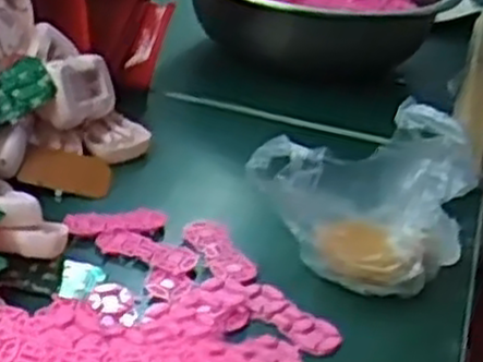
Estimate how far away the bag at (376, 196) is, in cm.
58.7
